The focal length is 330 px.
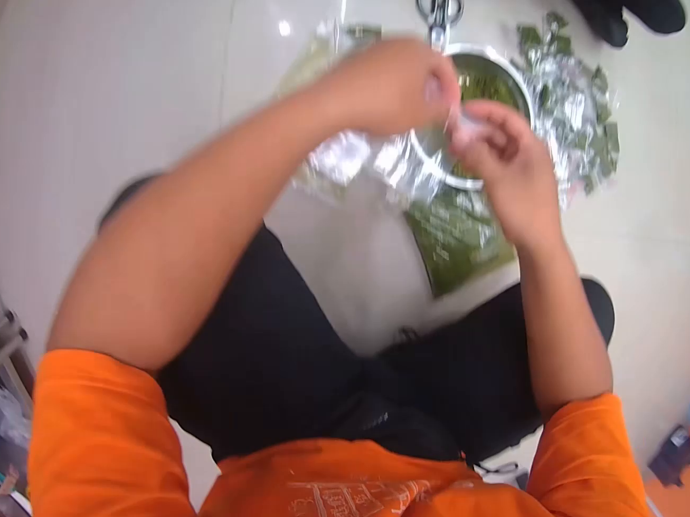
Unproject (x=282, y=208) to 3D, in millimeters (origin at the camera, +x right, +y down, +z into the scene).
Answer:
(-106, -85, 541)

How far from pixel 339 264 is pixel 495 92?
1.377ft

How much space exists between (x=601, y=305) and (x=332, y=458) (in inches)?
16.73

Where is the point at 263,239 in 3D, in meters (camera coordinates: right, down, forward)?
(-0.083, -0.019, 0.322)

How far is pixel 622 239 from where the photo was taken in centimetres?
62.2

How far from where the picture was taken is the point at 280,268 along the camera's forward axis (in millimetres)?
328

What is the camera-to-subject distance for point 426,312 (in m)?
0.64

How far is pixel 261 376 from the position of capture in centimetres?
33.3

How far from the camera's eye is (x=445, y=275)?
581 millimetres

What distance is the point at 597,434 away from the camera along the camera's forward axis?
0.20m

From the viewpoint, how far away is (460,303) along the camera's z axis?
63.2 cm

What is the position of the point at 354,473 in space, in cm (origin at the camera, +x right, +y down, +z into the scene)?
(0.6, 22.2, 28.3)

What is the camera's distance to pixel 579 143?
0.51 meters

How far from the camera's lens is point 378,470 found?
28.6 centimetres

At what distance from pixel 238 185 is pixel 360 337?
1.774 feet

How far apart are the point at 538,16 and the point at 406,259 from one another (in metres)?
0.59
